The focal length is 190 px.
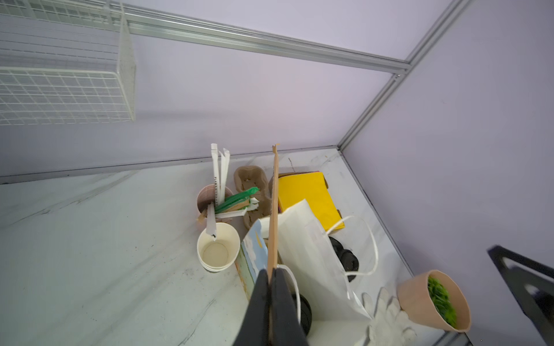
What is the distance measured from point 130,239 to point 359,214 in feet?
2.463

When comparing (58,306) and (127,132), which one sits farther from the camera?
(127,132)

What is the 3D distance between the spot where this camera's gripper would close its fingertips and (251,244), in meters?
0.301

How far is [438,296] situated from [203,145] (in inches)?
32.28

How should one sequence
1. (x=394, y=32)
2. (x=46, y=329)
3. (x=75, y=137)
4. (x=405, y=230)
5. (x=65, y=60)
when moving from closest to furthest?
1. (x=65, y=60)
2. (x=46, y=329)
3. (x=75, y=137)
4. (x=394, y=32)
5. (x=405, y=230)

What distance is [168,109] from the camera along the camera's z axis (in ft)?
1.646

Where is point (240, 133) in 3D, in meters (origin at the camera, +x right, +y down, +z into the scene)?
(-0.106, -0.116, 0.668)

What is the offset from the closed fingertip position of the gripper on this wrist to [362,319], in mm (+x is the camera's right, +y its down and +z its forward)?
(149, 177, 223)

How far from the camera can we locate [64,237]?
452 mm

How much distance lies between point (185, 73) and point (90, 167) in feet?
1.309

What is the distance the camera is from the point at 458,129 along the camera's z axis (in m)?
0.578

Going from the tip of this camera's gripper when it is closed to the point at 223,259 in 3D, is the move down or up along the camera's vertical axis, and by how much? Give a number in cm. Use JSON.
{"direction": "down", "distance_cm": 13.0}

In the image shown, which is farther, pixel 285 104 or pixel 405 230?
pixel 405 230

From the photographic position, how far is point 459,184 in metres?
0.595

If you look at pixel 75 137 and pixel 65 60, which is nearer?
pixel 65 60

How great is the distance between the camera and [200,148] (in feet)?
2.151

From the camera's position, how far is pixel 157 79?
17.10 inches

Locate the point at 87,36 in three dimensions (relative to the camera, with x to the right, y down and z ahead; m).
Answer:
(-0.312, -0.212, 0.329)

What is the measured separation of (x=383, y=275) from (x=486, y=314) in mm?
278

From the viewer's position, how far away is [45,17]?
29.0 centimetres

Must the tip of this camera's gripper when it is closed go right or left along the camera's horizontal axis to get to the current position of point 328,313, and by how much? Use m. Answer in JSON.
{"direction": "right", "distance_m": 0.116}

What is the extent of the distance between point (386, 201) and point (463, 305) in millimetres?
363

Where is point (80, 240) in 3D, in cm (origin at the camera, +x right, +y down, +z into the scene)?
(-45.0, 15.6, 45.9)

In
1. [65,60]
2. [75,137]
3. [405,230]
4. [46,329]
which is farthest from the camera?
[405,230]

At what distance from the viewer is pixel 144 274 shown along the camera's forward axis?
461 mm

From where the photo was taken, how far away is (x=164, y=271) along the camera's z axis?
476 mm

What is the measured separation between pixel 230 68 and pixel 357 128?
63.7 cm
